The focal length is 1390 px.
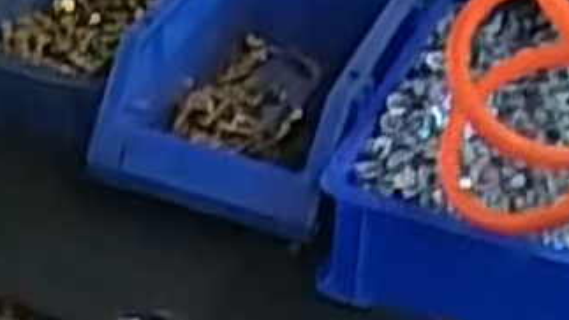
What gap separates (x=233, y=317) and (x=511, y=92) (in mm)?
166

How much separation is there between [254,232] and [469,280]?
4.10 inches

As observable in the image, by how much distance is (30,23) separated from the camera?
0.728 meters

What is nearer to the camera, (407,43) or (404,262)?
(404,262)

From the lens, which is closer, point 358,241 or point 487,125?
point 487,125

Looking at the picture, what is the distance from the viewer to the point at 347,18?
749 mm

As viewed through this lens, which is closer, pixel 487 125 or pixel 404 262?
pixel 487 125

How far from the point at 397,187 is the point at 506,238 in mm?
60

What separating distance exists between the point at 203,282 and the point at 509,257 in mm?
161

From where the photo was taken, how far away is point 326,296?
0.620 meters

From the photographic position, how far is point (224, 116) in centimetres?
70.6

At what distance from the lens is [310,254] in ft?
2.020

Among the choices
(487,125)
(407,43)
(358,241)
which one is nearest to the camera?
(487,125)

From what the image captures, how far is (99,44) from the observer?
0.719 meters

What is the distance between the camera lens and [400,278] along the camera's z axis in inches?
23.49

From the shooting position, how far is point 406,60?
648 mm

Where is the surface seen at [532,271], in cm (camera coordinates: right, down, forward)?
(10.0, 4.5, 56.3)

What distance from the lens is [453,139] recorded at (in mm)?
580

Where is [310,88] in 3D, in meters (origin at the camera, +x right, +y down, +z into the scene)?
(0.014, -0.037, 0.733)

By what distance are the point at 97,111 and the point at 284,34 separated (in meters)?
0.140

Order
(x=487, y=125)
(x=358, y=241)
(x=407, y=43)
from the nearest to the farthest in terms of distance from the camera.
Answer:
(x=487, y=125), (x=358, y=241), (x=407, y=43)

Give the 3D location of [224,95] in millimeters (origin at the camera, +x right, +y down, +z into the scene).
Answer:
(-32, -34, 737)
